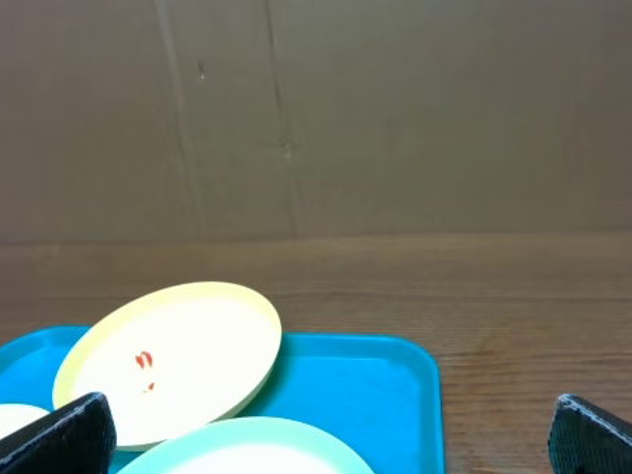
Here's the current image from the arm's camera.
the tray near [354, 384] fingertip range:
0.283 m
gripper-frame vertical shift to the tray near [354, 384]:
0.179 m down
